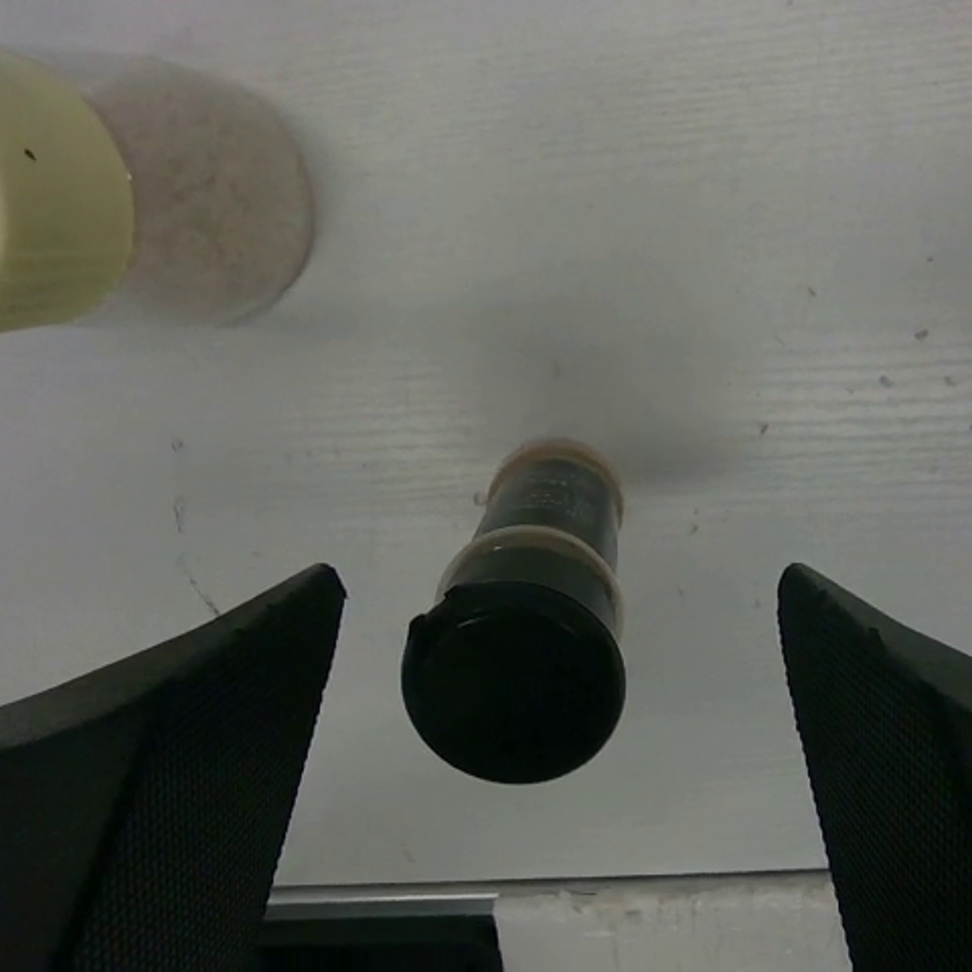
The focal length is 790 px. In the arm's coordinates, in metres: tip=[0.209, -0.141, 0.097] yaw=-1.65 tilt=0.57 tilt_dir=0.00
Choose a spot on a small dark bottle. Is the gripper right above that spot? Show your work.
Small dark bottle: at (513, 667)
Where the gripper would land: (548, 622)
Error right in the image ~ -0.005 m
Error up in the image ~ -0.003 m
Image right, in the arm's axes = (cos(yaw), sin(yaw)) = (cos(-1.65), sin(-1.65)) = (-0.079, -0.997)
Image up, in the arm's axes = (-sin(yaw), cos(yaw)) = (0.997, -0.079)
Move = error right * image right + error up * image up = -0.005 * (-0.079, -0.997) + (-0.003) * (0.997, -0.079) = (-0.003, 0.005) m
Target = tip + move = (0.209, -0.141) + (-0.003, 0.005) = (0.206, -0.136) m
Length of the move = sqrt((-0.003)**2 + 0.005**2) = 0.006 m
Lined up (within 0.02 m)? 0.006 < 0.02, so yes
